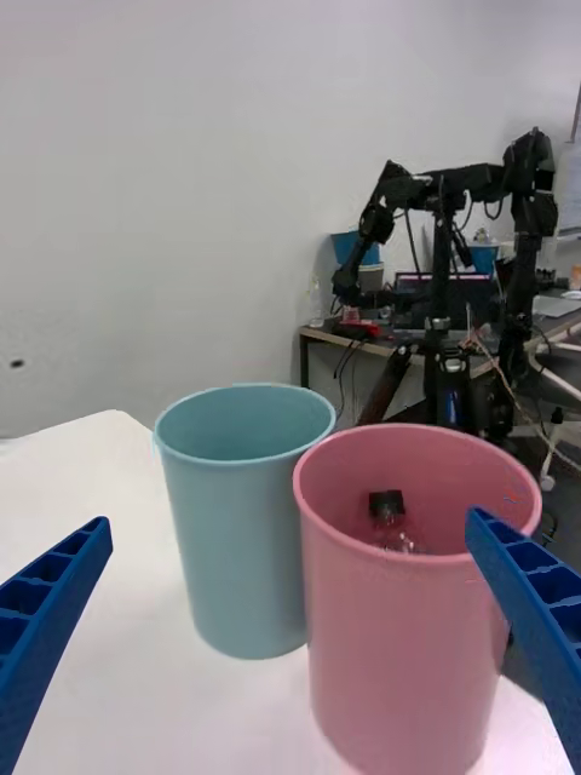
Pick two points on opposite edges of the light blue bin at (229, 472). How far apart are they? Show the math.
True size: about 26.3 cm
Edges: (215, 647), (250, 384)
Apparent size = sqrt((250 - 215)^2 + (647 - 384)^2) = 265 px
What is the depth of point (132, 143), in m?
1.371
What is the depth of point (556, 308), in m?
2.125
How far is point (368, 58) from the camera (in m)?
1.856
